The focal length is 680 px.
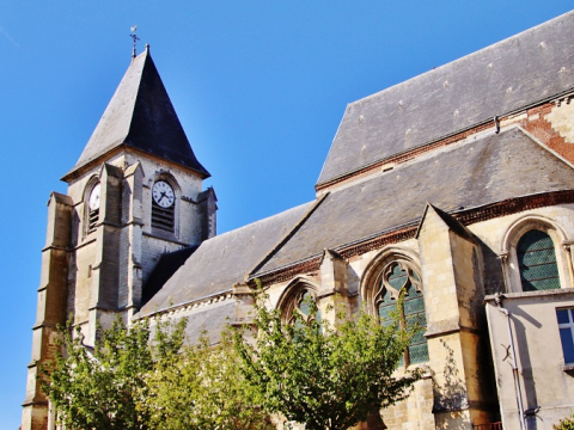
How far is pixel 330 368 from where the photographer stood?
14.2 meters

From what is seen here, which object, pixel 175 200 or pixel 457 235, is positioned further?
pixel 175 200

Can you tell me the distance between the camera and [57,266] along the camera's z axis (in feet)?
109

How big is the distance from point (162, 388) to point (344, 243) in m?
6.06

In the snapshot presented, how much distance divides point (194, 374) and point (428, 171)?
30.6ft

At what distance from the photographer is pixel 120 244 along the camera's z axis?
3162 cm

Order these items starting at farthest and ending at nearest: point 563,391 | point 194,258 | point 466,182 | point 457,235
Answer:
point 194,258 > point 466,182 > point 457,235 > point 563,391

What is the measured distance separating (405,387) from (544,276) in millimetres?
4242

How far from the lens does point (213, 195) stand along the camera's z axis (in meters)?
35.5

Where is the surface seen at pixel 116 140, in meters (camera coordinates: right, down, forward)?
(-8.20, -3.61, 33.81)

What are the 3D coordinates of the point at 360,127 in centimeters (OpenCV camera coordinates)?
(289, -345, 2674)

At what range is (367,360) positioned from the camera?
14.1 metres

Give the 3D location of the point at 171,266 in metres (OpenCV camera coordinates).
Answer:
(-5.17, 2.34, 31.27)

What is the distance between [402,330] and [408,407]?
226 cm

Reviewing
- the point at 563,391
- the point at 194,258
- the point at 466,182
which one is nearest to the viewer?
the point at 563,391

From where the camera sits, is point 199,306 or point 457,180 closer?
point 457,180

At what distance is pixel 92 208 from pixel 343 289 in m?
19.1

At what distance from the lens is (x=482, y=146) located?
66.9ft

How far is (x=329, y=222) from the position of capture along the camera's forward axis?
71.3ft

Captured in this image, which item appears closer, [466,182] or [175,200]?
[466,182]

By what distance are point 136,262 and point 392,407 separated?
17099 mm

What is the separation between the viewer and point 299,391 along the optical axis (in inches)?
553

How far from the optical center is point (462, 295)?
589 inches
